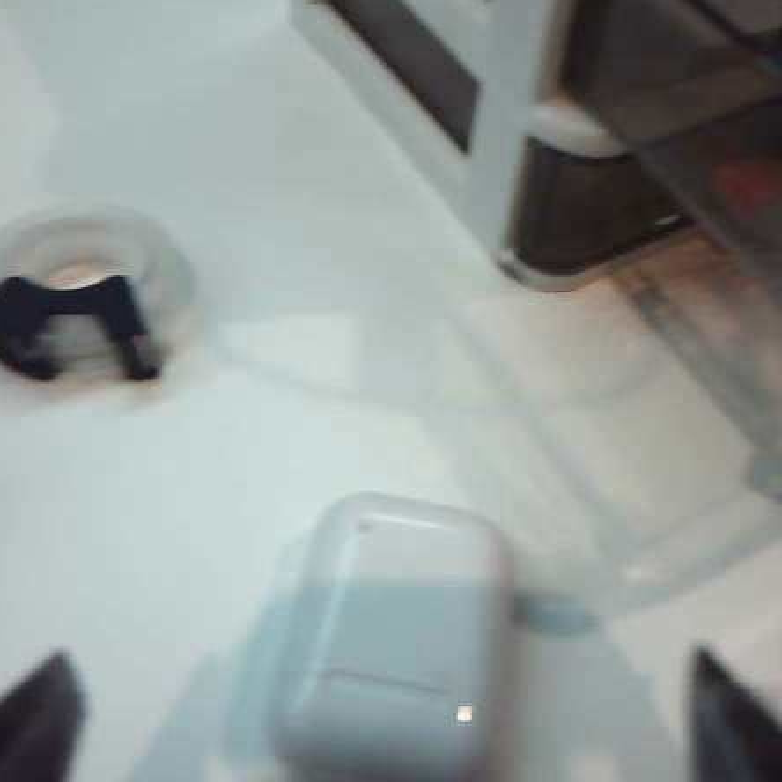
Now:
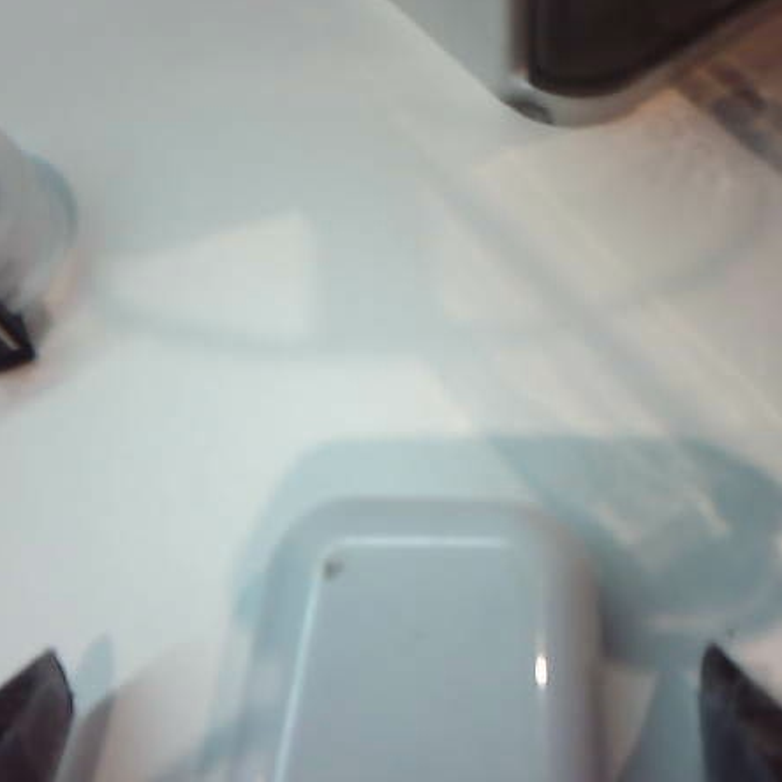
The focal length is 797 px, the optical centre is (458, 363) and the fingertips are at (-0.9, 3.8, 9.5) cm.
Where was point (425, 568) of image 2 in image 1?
[417, 535]
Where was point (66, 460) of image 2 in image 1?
[175, 446]
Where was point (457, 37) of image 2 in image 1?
[471, 217]
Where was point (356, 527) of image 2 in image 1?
[377, 508]
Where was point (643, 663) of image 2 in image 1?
[536, 627]
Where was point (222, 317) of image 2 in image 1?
[293, 371]
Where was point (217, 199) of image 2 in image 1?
[297, 293]
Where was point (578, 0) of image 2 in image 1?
[555, 218]
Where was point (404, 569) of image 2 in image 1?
[405, 534]
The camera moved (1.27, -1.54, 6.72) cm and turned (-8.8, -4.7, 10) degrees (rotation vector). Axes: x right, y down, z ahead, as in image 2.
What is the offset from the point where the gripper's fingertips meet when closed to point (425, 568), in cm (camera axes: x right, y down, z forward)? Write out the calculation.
Match in image 1: (417, 535)
Lens distortion: small
Corrected for the turn = (417, 535) rotated by (8.8, 4.7, -10) degrees = (502, 409)
Disparity in y = 409 - 568 = -159 px
Pixels from centre = 409 - 363 = 46 px
Depth = (focal length * move down - pixels from centre * move ahead) / disparity = (797 * (-1.54) - 46 * 6.72) / (-159) = (-1227.38 - 309.12) / (-159) = -1536.5 / (-159) = 9.7 cm
Right of the camera = (x - centre x) * depth / focal length = (425 - 458) * 9.7 / 797 = -0.4 cm
Down from the camera = (y - centre y) * depth / focal length = (568 - 363) * 9.7 / 797 = 2.5 cm
Offset = (right, down, depth) - fingertips = (-0.4, 2.5, 9.7) - (-0.9, 3.8, 9.5) = (0.5, -1.3, 0.2) cm
Between the fingers? maybe
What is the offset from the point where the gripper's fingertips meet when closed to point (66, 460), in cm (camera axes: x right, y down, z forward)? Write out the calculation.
Match in image 1: (175, 446)
Lens distortion: small
Corrected for the turn = (175, 446) rotated by (8.8, 4.7, -10) degrees = (256, 364)
Disparity in x = 256 - 66 = 190 px
Pixels from centre = 256 - 458 = -202 px
Depth = (focal length * move right - pixels from centre * move ahead) / disparity = (797 * 1.27 - (-202) * 6.72) / 190 = (1012.19 - (-1357.44)) / 190 = 2369.63 / 190 = 12.5 cm
Right of the camera = (x - centre x) * depth / focal length = (66 - 458) * 12.5 / 797 = -6.1 cm
Down from the camera = (y - centre y) * depth / focal length = (460 - 363) * 12.5 / 797 = 1.5 cm
Offset = (right, down, depth) - fingertips = (-6.1, 1.5, 12.5) - (-0.9, 3.8, 9.5) = (-5.2, -2.3, 3.0) cm
Between the fingers? no
